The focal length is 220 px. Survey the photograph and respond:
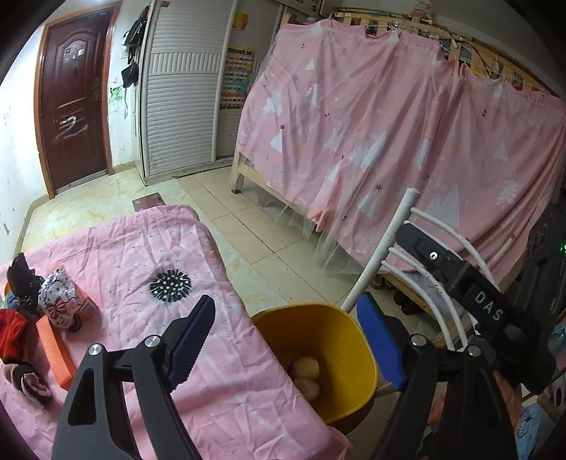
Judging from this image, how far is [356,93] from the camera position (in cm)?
92.3

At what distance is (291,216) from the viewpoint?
144.5 centimetres

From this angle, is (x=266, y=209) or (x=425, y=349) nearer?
(x=425, y=349)

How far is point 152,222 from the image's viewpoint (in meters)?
0.286

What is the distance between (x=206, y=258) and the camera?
0.266 meters

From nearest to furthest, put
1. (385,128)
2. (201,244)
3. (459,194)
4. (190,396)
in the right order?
(190,396) → (201,244) → (459,194) → (385,128)

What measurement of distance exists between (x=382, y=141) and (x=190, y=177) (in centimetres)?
172.9

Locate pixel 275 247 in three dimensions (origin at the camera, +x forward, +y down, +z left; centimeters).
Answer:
(142.0, 4.0, 6.1)

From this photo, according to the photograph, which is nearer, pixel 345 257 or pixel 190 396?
pixel 190 396

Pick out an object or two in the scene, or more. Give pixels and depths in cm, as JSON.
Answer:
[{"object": "pink-clothed worktop", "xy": [148, 254], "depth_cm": 24.6}, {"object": "round yellow plastic bin", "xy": [348, 335], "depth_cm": 37.2}]

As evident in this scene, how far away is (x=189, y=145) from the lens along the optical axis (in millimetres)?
1789

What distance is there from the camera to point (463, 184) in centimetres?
73.7

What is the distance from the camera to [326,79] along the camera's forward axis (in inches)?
39.71

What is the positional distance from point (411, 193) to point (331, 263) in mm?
927

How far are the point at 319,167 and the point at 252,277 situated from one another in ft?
2.420

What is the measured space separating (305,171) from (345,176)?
0.296 meters

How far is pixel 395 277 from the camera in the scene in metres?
1.022

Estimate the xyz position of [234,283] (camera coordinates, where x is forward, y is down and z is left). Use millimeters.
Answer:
(1148, 228, 274)
